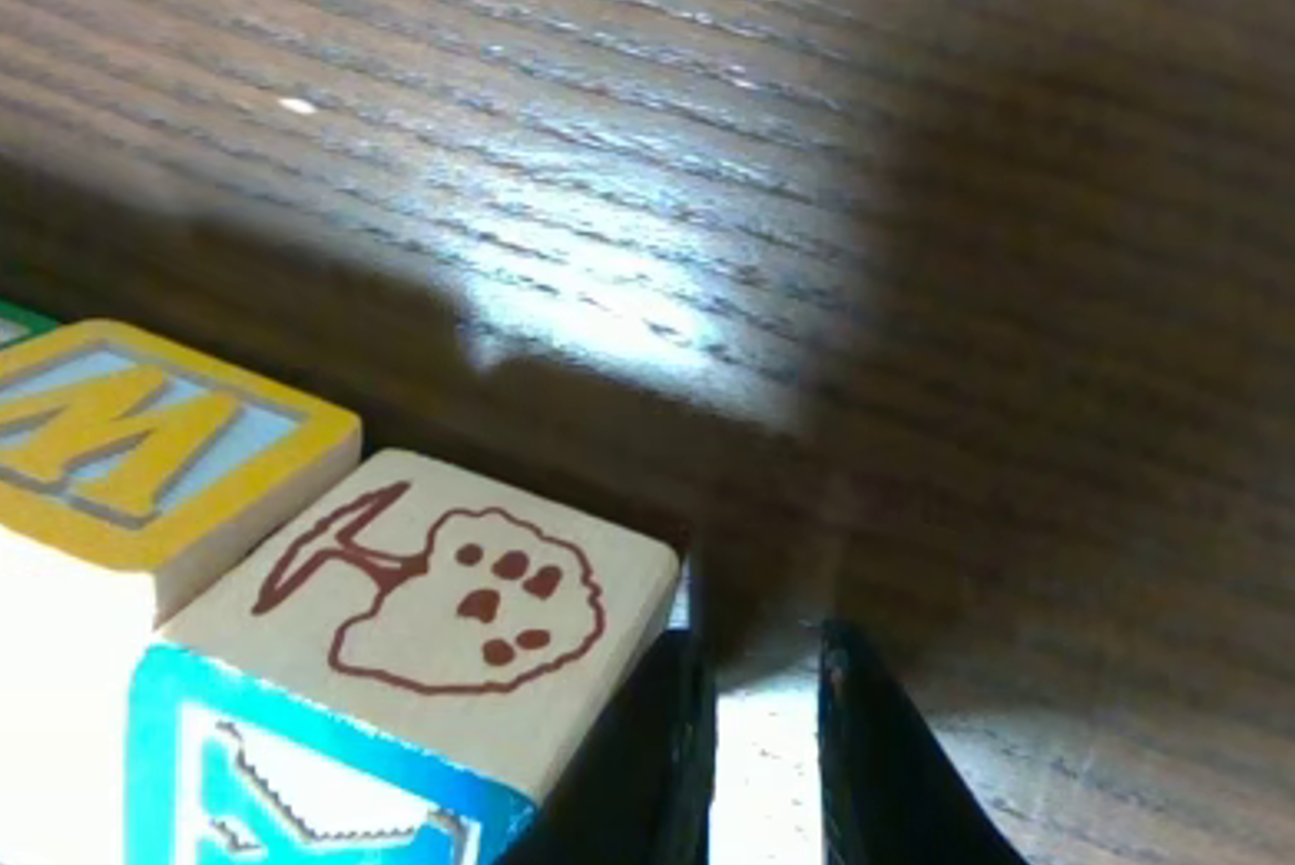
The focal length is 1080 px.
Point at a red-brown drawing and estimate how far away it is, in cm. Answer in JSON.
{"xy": [485, 618], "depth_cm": 8.4}
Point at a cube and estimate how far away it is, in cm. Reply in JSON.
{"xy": [372, 687], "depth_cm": 7.6}
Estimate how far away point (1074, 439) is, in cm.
8.7
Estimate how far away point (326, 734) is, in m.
0.074
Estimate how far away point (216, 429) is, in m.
0.092
